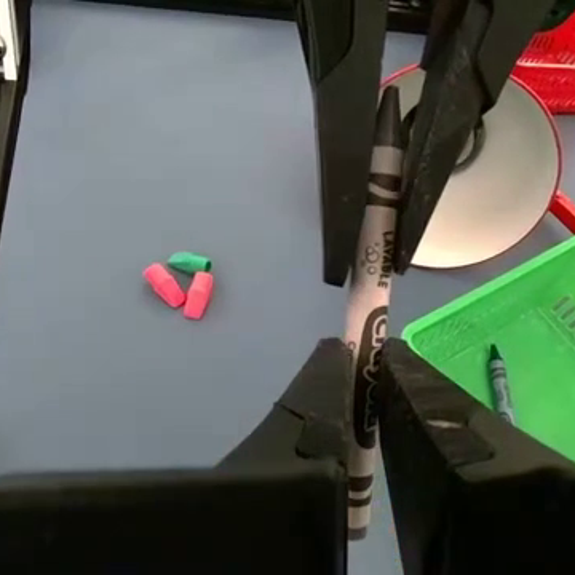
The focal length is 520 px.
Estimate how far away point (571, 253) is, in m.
0.289
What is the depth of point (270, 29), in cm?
45.2
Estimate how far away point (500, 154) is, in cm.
31.0
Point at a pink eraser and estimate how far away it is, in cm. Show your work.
Location: (160, 278)
Endpoints: (149, 265), (180, 304)
Apparent size = sqrt((180 - 149)^2 + (304 - 265)^2) = 50 px
Actual size ≈ 2.6 cm
Depth = focal length * actual size / apparent size = 520 * 2.6 / 50 = 27.0 cm
